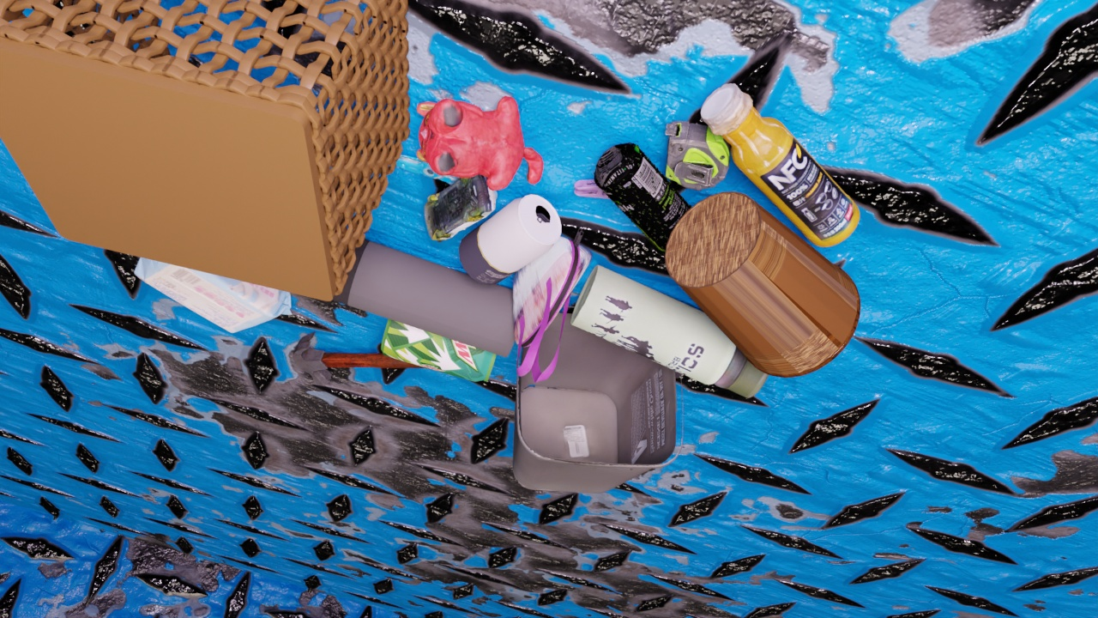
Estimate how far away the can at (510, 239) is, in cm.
85.0
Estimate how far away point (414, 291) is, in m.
0.914
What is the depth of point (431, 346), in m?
0.990
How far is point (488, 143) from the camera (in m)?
0.714
